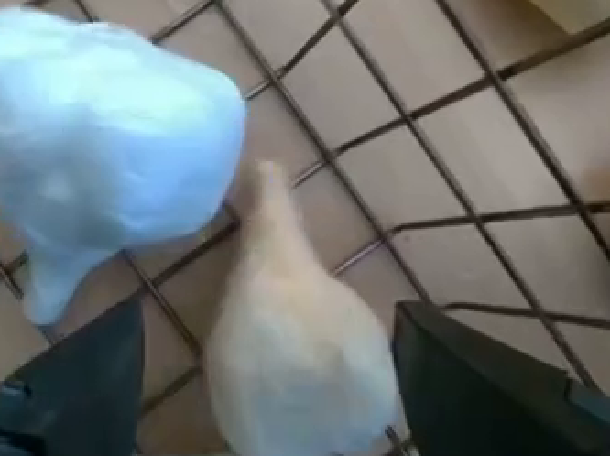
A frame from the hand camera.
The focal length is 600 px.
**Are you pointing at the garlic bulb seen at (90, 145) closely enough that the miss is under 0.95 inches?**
No

